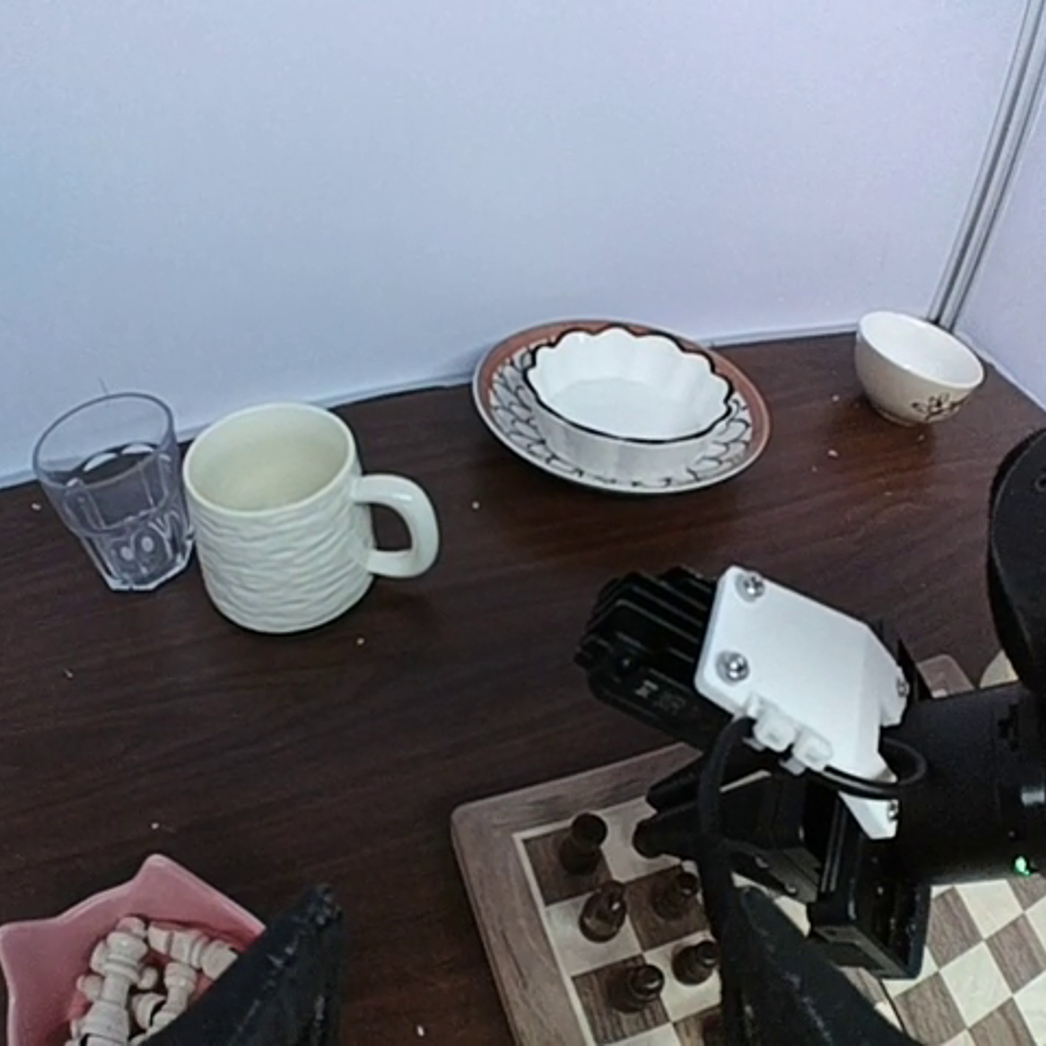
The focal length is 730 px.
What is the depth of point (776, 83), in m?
0.503
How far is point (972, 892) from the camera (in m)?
0.268
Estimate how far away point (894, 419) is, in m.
0.566
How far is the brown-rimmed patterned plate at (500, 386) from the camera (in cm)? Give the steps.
True size ≈ 20.3 cm
Edge pixels: (473, 382), (768, 431)
Apparent size = √((768 − 473)² + (431 − 382)²) = 299 px
Depth = focal length × true size ÷ apparent size = 730 × 20.3 ÷ 299 = 49.6 cm
